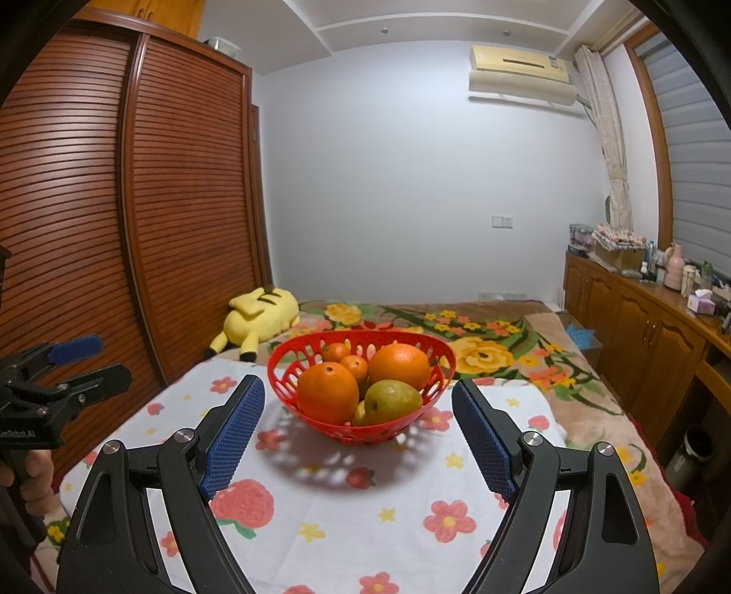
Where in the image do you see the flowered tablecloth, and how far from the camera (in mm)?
[319, 516], 233 mm

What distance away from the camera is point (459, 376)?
0.898 m

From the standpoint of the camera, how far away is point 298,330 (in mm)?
1263

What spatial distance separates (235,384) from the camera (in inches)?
18.52

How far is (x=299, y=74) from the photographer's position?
1780 millimetres

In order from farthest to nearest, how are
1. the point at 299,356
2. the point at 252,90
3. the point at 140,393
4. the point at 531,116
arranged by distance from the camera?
the point at 252,90 > the point at 531,116 > the point at 140,393 > the point at 299,356

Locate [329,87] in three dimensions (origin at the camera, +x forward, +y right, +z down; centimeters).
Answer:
(178.4, -24.0, -174.3)

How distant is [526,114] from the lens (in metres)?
1.497

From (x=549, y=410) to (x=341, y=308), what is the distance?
4.114ft

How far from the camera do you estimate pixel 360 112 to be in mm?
1816

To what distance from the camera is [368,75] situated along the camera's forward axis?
5.521ft

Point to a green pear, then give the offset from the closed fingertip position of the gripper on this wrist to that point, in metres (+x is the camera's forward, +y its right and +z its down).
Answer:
(392, 395), offset (0.150, 0.034, 0.059)

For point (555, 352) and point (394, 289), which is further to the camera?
point (394, 289)

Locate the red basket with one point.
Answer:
(438, 360)

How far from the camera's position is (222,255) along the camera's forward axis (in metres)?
1.107

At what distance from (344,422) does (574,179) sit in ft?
7.778

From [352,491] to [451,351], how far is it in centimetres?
21.6

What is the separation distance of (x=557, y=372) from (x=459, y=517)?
0.849 meters

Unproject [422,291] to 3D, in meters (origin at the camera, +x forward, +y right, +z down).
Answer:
(2.210, 0.506, -0.092)

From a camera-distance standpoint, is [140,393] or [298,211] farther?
[298,211]
